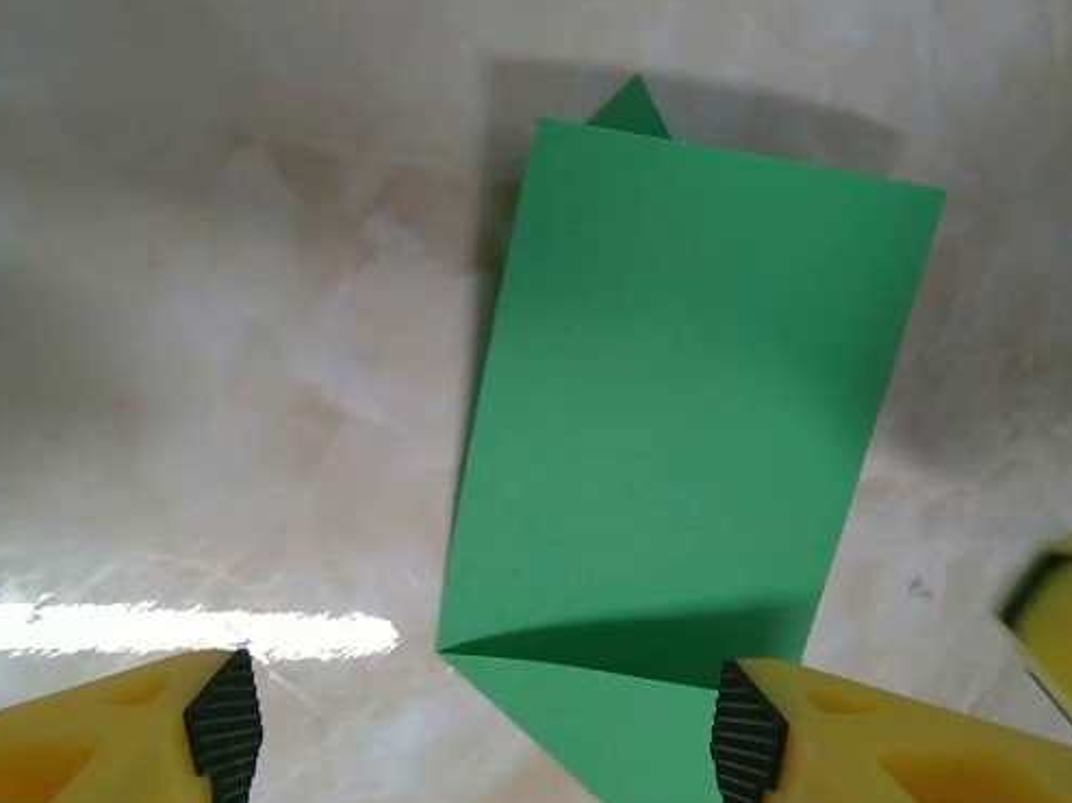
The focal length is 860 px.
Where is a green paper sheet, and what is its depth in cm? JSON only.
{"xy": [704, 307], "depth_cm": 15.4}
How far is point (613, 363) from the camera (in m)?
0.15
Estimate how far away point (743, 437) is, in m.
0.17
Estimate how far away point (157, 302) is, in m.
0.12
